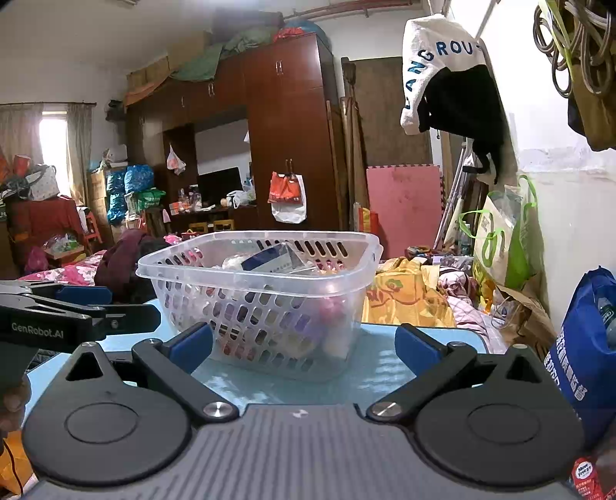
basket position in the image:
(x=262, y=304)
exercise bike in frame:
no
